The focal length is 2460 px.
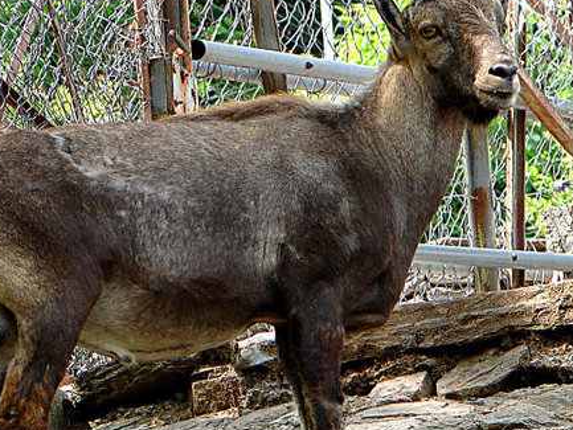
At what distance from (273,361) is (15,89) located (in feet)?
5.65

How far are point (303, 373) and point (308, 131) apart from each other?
1.30 meters

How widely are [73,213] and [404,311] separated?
3.85 m

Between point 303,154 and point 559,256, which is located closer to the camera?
point 303,154

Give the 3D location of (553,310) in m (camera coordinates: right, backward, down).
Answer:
(1.18, -10.88, 0.42)

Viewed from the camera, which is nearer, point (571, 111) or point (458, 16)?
point (458, 16)

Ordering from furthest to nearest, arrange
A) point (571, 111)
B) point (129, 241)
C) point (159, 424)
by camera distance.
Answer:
point (571, 111)
point (159, 424)
point (129, 241)

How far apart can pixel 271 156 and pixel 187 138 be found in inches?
12.6

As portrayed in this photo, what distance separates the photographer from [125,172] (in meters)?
8.38

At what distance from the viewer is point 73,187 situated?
318 inches

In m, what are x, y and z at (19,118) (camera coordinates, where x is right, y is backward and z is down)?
(-1.23, -11.25, -0.44)

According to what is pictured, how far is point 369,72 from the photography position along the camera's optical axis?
12.5 meters

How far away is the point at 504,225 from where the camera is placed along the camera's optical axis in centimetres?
1542

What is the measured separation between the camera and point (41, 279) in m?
7.69

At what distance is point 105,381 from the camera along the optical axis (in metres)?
11.7

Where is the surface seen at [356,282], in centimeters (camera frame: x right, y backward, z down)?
(25, -878, 24)

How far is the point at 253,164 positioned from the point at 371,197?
0.49 m

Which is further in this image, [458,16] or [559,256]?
[559,256]

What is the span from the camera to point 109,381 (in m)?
11.6

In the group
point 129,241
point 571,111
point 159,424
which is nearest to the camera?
point 129,241

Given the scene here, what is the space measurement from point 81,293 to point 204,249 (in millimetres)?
755

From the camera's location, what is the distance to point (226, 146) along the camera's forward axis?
29.5 ft

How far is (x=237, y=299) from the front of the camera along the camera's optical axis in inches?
335
